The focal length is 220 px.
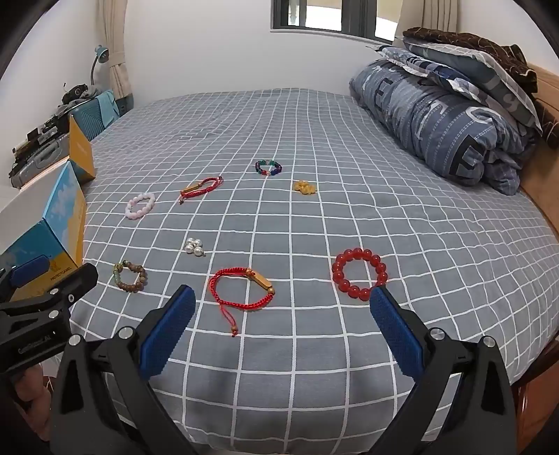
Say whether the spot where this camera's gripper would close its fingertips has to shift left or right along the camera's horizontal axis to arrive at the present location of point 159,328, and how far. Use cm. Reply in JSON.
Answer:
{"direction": "left", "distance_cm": 5.1}

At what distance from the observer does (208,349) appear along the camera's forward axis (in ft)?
0.562

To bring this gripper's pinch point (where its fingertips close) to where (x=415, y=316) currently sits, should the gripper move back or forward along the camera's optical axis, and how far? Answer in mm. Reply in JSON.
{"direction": "back", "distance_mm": 52}

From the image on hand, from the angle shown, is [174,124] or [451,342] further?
[174,124]

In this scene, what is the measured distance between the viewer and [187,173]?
43.1 centimetres

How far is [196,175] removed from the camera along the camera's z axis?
0.424 meters

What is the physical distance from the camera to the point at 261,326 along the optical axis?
0.196 m

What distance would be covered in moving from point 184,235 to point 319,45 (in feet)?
3.913

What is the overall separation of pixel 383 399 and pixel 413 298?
0.130 metres

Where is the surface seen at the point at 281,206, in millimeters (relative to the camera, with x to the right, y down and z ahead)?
(-6, -34, 340)

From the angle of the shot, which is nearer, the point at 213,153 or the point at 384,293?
the point at 384,293

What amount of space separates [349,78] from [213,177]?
3.478 feet

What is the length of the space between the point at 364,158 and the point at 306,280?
0.410 metres

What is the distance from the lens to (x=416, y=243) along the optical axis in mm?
281

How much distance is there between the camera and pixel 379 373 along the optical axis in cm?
15.1

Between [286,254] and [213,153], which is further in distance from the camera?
[213,153]

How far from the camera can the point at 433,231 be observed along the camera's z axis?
0.973ft

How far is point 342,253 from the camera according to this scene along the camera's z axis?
0.896ft

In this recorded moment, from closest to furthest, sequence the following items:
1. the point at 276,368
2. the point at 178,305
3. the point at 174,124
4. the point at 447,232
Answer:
the point at 178,305
the point at 276,368
the point at 447,232
the point at 174,124

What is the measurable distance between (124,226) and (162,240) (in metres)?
0.099

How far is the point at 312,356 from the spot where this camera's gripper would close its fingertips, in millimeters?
95

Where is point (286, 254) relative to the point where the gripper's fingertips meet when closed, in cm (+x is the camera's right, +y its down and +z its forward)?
(0.1, -0.3, 14.0)

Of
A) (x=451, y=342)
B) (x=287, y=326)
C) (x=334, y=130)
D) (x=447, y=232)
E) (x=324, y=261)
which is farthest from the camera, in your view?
(x=334, y=130)

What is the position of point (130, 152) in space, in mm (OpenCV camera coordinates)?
(-540, -261, 572)

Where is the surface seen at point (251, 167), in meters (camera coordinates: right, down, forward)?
(-0.074, -0.132, 0.452)

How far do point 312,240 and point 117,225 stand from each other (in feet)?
1.090

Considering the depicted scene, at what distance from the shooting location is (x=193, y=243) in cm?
26.9
